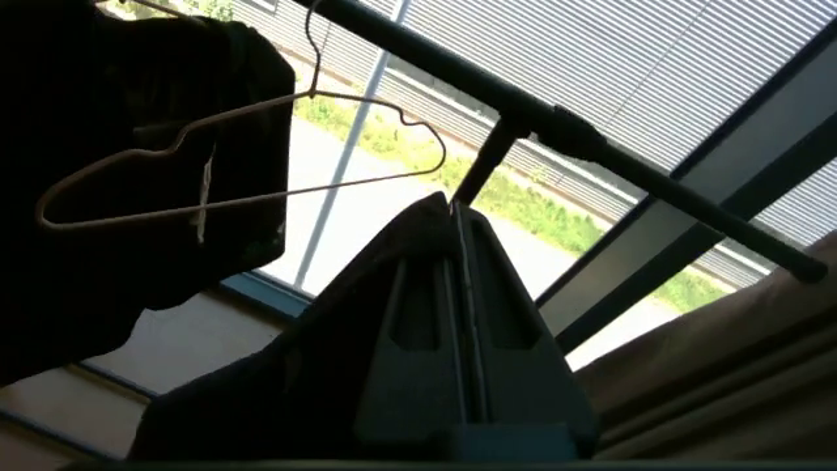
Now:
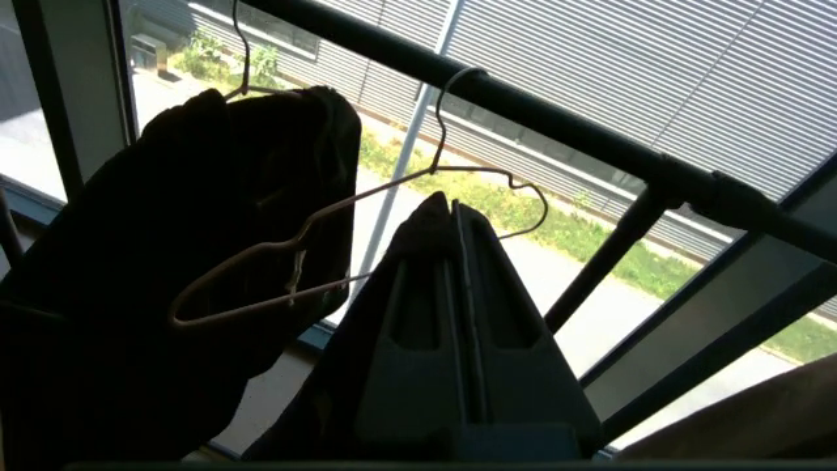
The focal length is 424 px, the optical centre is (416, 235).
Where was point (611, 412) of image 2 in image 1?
hidden
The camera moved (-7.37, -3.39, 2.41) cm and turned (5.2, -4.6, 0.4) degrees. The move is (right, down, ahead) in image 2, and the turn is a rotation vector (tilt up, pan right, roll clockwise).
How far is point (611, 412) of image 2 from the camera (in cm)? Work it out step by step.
Match in image 1: hidden, so can't triangulate
Estimated depth ≈ 108.8 cm
